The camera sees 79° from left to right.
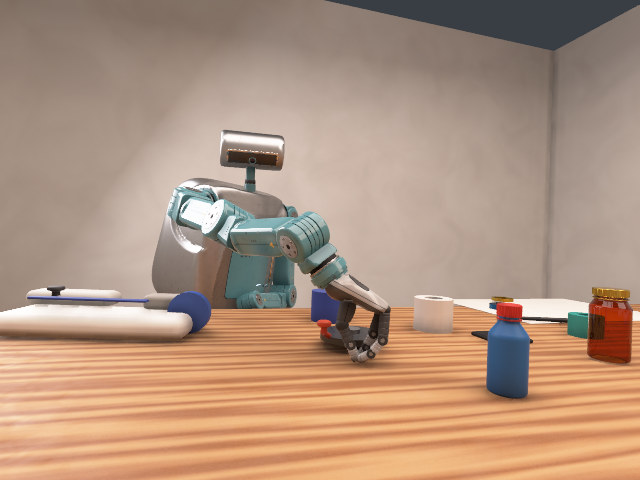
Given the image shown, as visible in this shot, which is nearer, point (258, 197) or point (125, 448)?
point (125, 448)

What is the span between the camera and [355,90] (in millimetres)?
2638

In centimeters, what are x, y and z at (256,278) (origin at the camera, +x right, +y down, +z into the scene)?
(-21.5, 13.0, 130.9)

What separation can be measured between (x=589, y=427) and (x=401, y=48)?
9.170 feet

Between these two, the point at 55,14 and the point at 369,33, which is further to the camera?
the point at 369,33

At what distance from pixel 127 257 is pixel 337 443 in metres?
2.186

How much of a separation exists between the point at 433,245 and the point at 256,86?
1.633 metres

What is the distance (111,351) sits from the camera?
65.2 cm

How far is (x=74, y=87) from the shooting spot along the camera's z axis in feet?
7.107

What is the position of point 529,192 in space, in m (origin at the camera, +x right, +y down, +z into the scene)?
(1.655, -0.375, 3.052)

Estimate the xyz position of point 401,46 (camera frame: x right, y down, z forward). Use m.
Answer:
(0.577, -1.369, 2.734)

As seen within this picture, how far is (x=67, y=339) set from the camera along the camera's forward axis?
716 mm

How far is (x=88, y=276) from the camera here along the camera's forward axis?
7.183 feet

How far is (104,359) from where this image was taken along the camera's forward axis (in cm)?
60.9

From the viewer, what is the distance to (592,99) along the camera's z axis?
2782 millimetres

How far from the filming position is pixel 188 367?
586 mm

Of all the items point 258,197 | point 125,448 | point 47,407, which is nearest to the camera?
point 125,448

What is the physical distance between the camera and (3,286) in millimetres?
2076

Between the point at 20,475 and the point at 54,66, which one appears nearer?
the point at 20,475

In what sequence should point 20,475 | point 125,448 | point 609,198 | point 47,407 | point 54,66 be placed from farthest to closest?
point 609,198
point 54,66
point 47,407
point 125,448
point 20,475

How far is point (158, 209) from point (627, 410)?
7.497 feet

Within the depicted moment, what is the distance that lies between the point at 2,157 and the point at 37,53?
601mm

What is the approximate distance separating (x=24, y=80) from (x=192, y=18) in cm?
98.9
